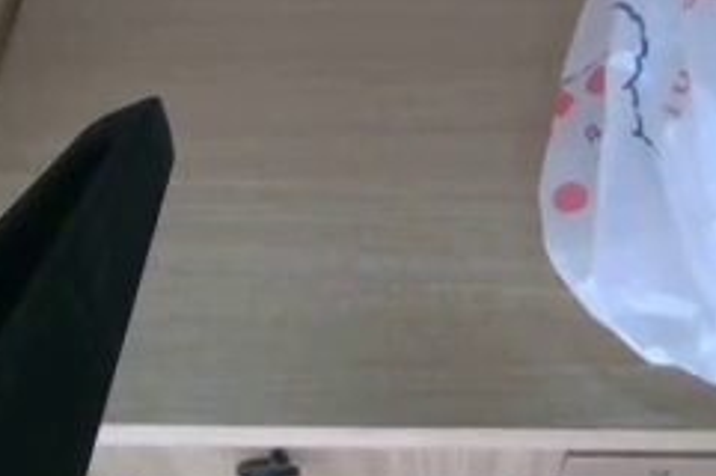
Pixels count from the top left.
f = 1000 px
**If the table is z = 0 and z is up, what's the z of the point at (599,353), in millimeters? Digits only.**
0

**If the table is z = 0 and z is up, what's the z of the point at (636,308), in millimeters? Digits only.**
38

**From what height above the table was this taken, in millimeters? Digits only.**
436

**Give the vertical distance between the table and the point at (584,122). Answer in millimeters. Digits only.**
39

